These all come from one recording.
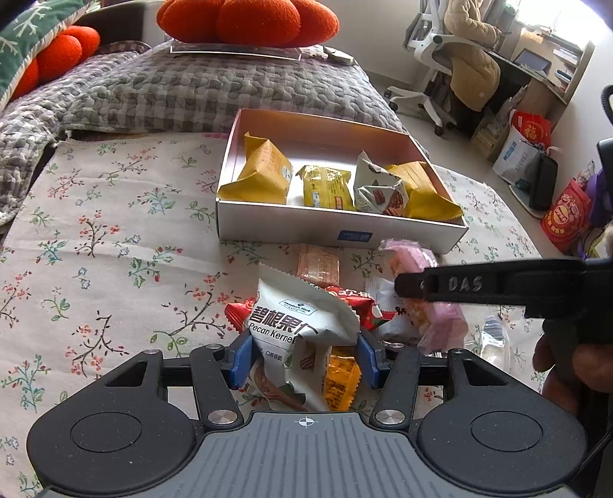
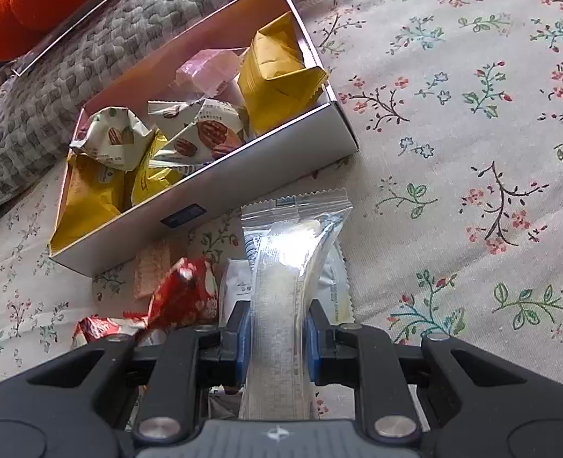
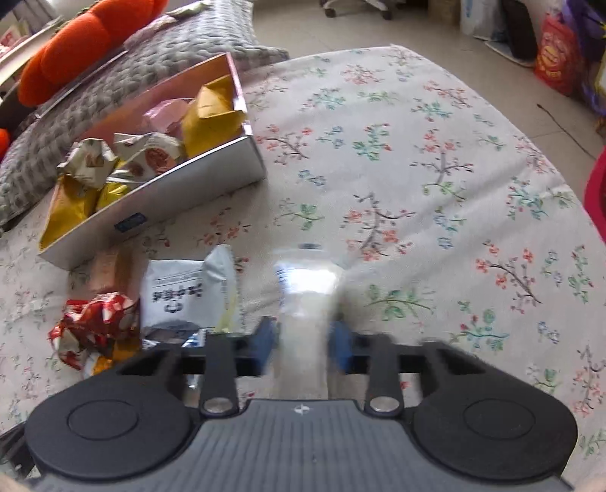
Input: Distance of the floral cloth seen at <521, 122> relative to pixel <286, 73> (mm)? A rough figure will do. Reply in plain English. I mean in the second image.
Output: The vector from pixel <286, 73> to the floral cloth seen at <521, 122> has a length of 147 millimeters.
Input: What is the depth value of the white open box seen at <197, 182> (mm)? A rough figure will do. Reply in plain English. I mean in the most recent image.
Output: The white open box seen at <197, 182> has a depth from the camera of 201 millimeters.
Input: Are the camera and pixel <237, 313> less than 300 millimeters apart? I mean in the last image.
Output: Yes.
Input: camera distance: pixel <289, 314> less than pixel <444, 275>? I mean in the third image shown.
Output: Yes.
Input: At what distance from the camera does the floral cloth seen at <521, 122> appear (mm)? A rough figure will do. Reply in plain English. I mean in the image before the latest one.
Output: From where the picture was taken, the floral cloth seen at <521, 122> is about 204 millimeters away.
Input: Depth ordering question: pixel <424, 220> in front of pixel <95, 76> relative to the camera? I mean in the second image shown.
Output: Yes.
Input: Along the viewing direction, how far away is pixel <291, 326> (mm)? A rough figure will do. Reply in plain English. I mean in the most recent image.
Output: Along the camera's viewing axis, pixel <291, 326> is 125 millimeters out.
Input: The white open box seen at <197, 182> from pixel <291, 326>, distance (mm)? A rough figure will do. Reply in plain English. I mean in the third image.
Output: A straight line from the white open box seen at <197, 182> to pixel <291, 326> would be 139 millimeters long.
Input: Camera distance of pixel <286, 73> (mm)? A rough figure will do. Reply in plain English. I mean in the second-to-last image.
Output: The picture puts pixel <286, 73> at a depth of 224 millimeters.
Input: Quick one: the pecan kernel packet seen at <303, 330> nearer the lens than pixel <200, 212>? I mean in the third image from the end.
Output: Yes.
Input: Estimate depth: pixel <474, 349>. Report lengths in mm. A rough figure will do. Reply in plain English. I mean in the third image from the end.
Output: The depth at pixel <474, 349> is 233 millimeters.
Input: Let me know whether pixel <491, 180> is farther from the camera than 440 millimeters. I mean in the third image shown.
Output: No.
